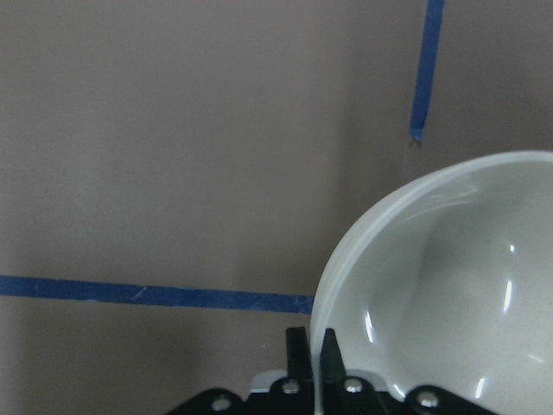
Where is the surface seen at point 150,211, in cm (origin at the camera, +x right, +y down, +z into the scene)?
(-6.8, 0.3, 20.7)

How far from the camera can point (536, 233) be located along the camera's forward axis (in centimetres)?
19.1

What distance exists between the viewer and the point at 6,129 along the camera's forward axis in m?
0.191

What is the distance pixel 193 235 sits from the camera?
0.213 meters

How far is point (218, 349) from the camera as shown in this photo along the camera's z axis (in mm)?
224

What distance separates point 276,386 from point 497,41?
21.5 centimetres

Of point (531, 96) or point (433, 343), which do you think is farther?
point (531, 96)

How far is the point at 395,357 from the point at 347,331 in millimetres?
31

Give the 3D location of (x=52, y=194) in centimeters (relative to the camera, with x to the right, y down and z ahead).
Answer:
(-11.4, -0.6, 19.8)

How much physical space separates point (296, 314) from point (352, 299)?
0.138ft

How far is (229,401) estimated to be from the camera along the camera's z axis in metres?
0.105

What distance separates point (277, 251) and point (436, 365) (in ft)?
0.327

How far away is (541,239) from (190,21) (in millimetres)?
198

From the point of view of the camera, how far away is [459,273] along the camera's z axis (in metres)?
0.206

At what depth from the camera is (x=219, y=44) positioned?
20.0 cm

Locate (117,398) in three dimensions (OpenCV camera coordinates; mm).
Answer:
(-90, 104, 219)

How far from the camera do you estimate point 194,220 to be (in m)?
0.212

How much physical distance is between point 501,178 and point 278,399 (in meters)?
0.135

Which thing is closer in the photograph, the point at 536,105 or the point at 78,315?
the point at 78,315

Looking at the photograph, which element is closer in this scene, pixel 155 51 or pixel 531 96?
pixel 155 51

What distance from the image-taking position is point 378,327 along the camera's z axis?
0.675ft
